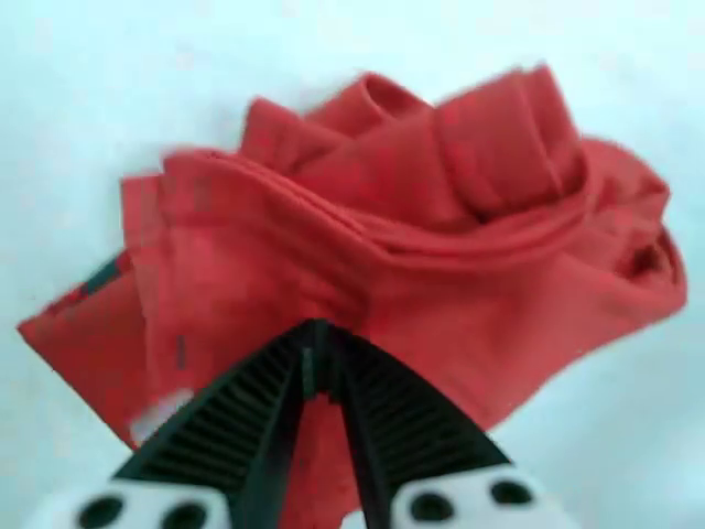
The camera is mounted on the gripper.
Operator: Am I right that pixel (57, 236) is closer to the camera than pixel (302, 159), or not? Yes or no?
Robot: no
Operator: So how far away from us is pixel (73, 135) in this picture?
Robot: approximately 0.150 m
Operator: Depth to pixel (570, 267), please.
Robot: approximately 0.129 m
